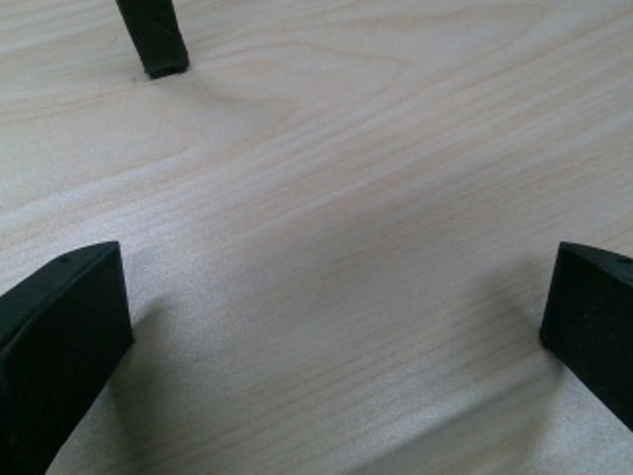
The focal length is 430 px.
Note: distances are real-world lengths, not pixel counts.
Determine the distance from the spot at pixel 159,22 to the spot at pixel 372,206. Roughly is fine. 8 centimetres.
What distance separates the spot at pixel 182,430 from the black table leg at pixel 153,36? Roughly is fine. 11 centimetres.
how far away is the black table leg at pixel 153,36 from the camera in this shot
Roughly is fine. 12 centimetres.
